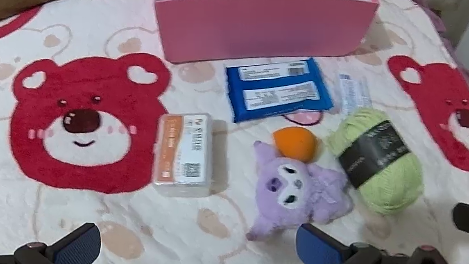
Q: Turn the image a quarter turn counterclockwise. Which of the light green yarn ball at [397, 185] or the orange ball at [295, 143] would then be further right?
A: the light green yarn ball
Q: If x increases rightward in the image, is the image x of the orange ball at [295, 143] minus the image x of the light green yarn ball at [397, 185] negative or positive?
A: negative
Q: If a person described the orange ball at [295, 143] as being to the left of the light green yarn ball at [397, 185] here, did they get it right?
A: yes
